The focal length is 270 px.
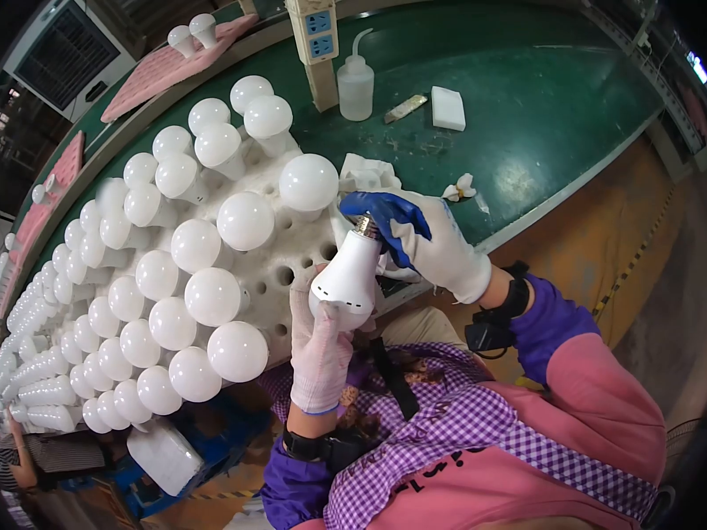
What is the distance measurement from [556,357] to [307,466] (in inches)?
12.26

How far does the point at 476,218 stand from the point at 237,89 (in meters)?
0.428

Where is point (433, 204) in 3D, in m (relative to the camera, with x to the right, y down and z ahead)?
(0.070, -0.052, 0.226)

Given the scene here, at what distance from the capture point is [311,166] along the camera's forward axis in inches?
10.85

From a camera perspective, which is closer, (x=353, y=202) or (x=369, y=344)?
(x=353, y=202)

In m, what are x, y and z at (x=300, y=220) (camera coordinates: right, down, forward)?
(-0.070, -0.059, 0.353)

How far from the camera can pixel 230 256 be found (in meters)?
0.351

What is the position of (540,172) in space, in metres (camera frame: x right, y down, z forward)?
(0.382, -0.183, 0.429)

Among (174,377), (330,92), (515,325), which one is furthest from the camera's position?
(330,92)

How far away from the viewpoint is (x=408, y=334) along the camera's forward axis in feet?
1.588

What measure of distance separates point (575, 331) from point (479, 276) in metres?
0.163

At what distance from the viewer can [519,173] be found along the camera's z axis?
0.430 metres

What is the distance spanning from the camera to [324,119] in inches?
18.20

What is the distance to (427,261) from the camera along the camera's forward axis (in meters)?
0.229

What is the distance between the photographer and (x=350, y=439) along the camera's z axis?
0.258 meters

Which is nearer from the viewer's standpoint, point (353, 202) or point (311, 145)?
point (353, 202)

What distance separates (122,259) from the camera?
1.167 feet

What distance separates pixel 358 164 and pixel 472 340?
1.060ft

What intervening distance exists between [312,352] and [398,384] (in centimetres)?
17.2

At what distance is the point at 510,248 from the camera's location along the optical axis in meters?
1.257

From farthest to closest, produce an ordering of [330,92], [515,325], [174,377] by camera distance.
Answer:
[330,92] > [515,325] > [174,377]

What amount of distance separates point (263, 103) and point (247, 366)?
322 millimetres

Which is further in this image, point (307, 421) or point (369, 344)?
point (369, 344)
